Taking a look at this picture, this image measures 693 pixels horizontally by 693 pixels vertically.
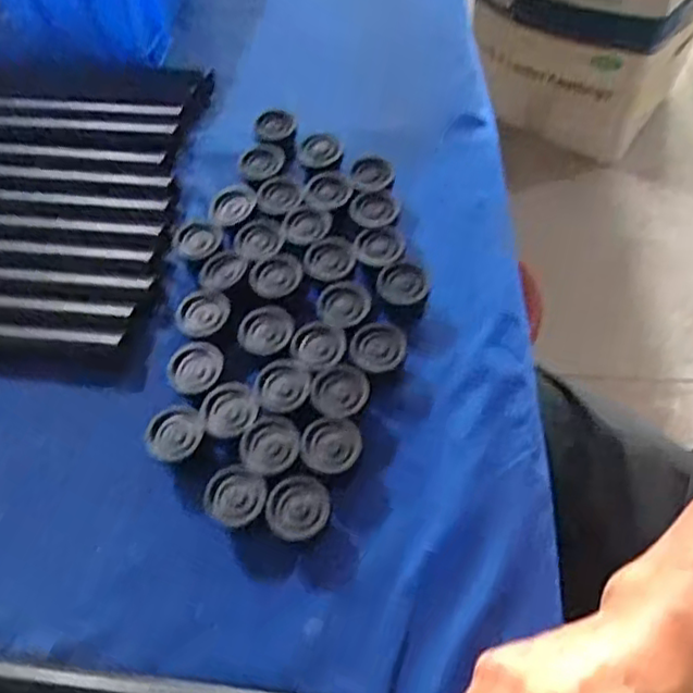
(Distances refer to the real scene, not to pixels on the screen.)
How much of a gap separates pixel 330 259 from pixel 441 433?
0.463 ft

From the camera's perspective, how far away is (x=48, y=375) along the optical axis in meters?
0.47

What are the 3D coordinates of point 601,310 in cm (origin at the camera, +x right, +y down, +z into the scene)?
(45.7, -6.4, 126.4)

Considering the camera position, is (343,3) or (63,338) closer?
(63,338)

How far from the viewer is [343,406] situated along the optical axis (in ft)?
1.39

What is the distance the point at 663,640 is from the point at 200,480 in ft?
0.87

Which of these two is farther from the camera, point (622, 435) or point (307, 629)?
point (622, 435)

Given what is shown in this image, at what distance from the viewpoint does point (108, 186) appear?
0.55 meters

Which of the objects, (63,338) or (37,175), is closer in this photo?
(63,338)

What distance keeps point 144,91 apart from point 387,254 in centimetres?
27.3

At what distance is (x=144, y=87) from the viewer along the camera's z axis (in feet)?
1.92

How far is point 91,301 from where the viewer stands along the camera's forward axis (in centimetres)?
48.9

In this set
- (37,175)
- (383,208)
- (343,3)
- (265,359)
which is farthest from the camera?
(343,3)

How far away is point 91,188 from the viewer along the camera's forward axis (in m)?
0.55

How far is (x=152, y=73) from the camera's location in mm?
587

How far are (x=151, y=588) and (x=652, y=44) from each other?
141.0cm

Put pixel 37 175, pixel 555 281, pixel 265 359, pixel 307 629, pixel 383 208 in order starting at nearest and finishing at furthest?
pixel 307 629, pixel 265 359, pixel 383 208, pixel 37 175, pixel 555 281

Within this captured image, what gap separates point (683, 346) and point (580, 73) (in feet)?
1.72

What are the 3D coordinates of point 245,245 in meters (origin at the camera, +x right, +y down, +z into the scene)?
(-0.072, -0.072, 0.492)

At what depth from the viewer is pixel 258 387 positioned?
0.43 meters

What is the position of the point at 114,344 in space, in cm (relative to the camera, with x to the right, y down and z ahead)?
(-15.7, -0.1, 46.9)

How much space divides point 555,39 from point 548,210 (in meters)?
0.30

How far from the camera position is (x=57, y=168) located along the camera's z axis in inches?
22.05
